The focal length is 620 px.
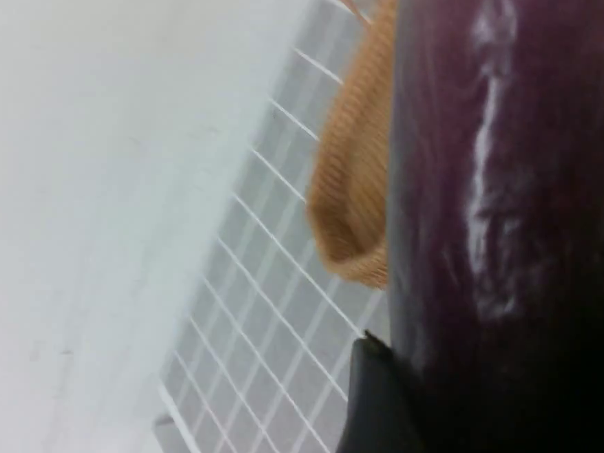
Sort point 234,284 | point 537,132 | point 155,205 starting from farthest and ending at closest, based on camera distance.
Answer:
point 234,284, point 155,205, point 537,132

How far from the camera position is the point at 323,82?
45.9 cm

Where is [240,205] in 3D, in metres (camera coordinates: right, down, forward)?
(-0.054, -0.018, 0.544)

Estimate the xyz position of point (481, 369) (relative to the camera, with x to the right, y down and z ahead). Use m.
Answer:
(0.024, 0.020, 0.086)

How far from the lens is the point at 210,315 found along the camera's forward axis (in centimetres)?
57.8

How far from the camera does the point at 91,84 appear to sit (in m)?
0.389

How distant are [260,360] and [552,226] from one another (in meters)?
0.461

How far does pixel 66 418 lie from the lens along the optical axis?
54.5 cm

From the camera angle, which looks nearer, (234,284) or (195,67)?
(195,67)

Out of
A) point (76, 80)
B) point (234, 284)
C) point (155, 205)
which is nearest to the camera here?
point (76, 80)

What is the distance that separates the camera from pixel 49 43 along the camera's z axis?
35.8 centimetres

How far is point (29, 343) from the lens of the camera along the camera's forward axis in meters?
0.472

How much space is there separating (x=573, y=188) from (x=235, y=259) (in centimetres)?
47.9

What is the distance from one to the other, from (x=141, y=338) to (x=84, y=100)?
244mm

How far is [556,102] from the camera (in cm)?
7.7

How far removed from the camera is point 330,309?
18.02 inches

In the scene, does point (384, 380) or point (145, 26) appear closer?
point (384, 380)

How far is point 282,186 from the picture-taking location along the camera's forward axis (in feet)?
1.628

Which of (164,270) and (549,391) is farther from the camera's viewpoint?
(164,270)

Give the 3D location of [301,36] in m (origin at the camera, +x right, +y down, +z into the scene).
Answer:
(-0.001, -0.145, 0.476)

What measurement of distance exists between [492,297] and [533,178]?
16 mm

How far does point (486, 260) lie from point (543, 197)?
11 mm

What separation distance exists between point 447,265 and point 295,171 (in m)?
0.399
